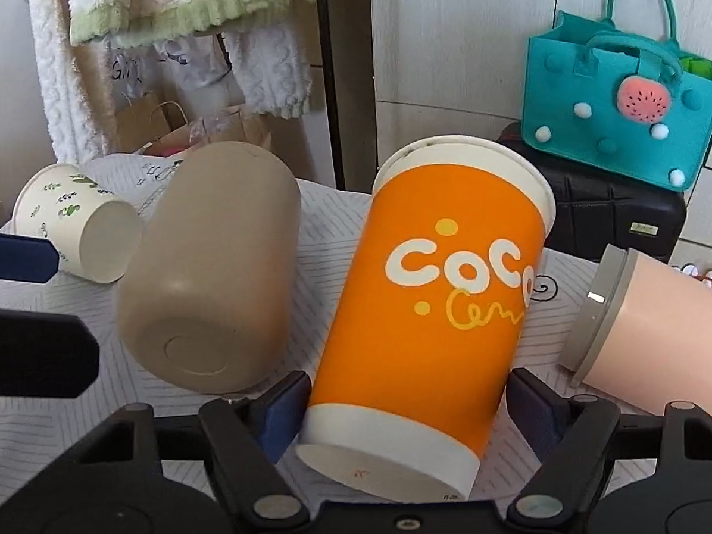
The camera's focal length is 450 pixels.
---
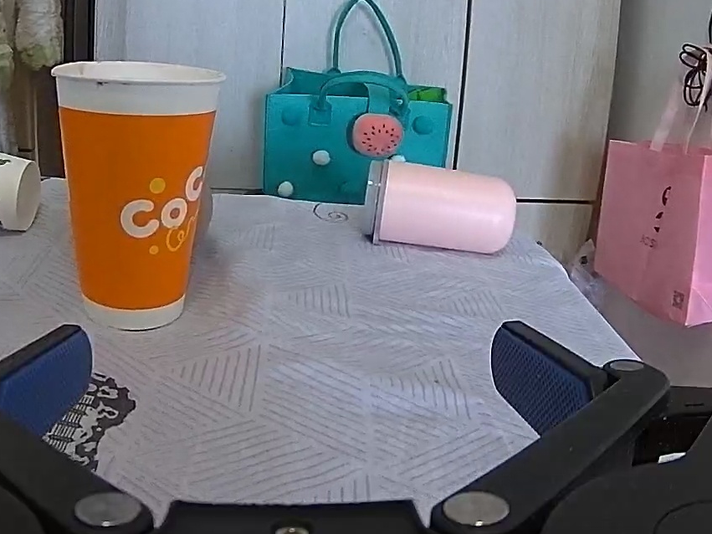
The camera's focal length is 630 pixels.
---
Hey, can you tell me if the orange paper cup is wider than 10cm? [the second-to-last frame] No
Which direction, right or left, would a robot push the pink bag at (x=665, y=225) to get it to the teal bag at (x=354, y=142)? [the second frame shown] left
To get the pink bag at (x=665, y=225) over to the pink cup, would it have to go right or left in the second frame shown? left
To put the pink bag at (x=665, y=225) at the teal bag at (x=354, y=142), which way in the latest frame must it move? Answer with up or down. up
